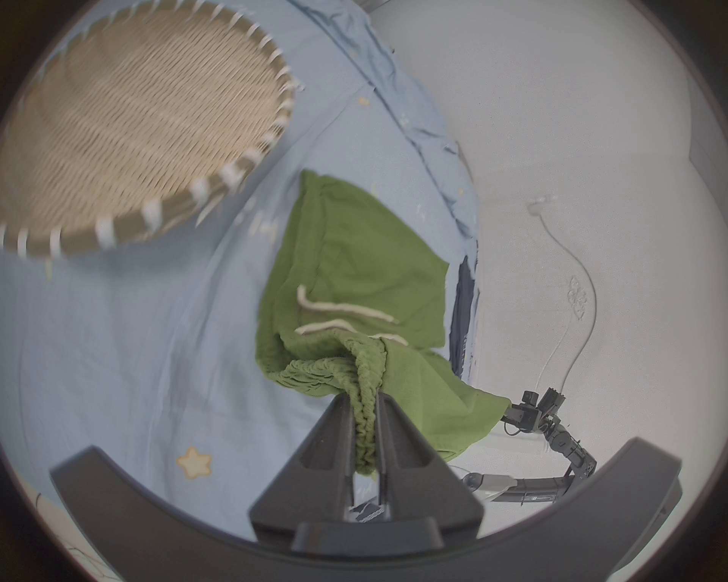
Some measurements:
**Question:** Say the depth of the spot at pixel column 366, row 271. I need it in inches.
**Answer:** 10.5 in.

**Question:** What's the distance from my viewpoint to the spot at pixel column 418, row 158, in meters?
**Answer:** 0.523 m.

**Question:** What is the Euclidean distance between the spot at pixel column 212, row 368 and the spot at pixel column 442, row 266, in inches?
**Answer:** 21.9 in.

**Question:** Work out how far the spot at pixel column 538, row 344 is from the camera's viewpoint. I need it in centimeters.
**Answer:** 72.5 cm.

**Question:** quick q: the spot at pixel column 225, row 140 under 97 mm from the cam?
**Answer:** No.

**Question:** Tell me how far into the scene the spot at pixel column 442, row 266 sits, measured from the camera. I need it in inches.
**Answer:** 21.3 in.

